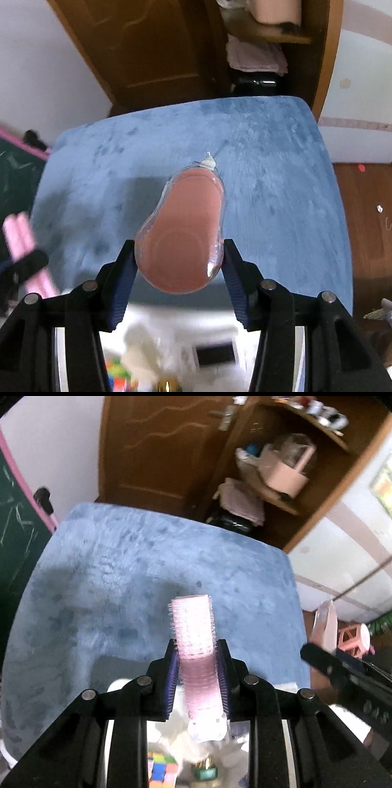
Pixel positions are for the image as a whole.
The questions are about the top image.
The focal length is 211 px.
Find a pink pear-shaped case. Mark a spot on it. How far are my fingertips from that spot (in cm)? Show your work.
Where the fingertips would meet: pixel (182, 248), depth: about 12.9 cm
Pink pear-shaped case: pixel (182, 233), depth: about 10.2 cm
Ahead = object depth - fingertip depth = 10.2 - 12.9 = -2.7 cm
Right of the fingertips: about 0.0 cm
Down from the fingertips: about -1.6 cm
Total distance = sqrt(ahead^2 + right^2 + down^2) = sqrt((-2.7)^2 + 0.0^2 + (-1.6)^2) = 3.1 cm
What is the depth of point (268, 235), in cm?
28.3
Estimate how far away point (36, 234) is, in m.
0.397
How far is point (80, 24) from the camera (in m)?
0.857
